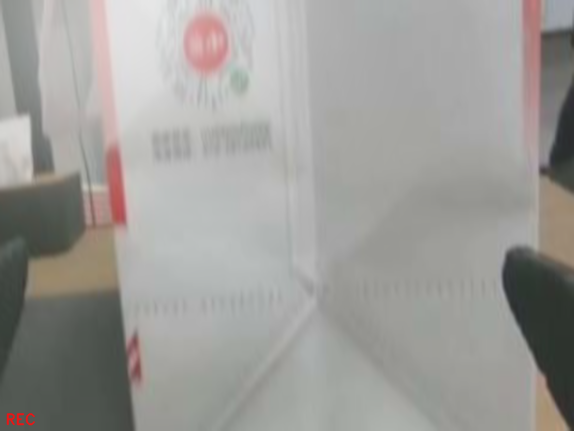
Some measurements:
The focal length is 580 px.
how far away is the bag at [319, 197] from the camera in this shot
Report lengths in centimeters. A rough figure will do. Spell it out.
Twenty-seven centimetres.

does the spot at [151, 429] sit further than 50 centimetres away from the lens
No.

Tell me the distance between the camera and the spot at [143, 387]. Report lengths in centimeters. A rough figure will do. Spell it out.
Twenty-nine centimetres.

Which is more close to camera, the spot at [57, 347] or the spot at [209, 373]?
The spot at [209, 373].

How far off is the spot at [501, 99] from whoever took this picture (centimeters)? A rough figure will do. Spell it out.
Twenty-five centimetres.

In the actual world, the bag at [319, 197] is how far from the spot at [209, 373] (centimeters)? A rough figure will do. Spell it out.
Nine centimetres.

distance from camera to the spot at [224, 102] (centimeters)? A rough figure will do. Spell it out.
Twenty-six centimetres.

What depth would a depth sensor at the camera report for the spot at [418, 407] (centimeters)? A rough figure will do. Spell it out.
Twenty-nine centimetres.

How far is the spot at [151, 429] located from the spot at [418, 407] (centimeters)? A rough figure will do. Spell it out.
Thirteen centimetres.

